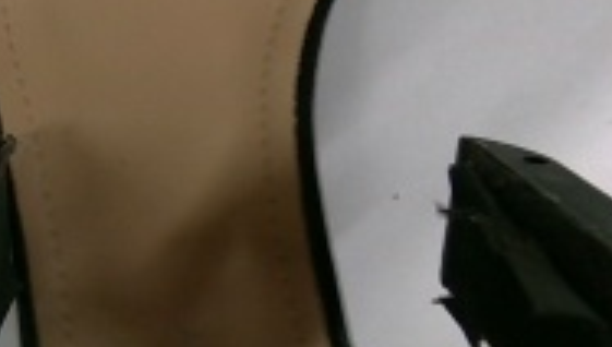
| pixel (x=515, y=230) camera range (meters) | 0.093 |
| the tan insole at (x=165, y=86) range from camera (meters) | 0.113 |
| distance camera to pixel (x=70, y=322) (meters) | 0.102 |
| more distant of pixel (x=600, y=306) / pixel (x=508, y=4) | pixel (x=508, y=4) |
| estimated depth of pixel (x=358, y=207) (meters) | 0.151 |
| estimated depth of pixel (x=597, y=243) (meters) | 0.080 |
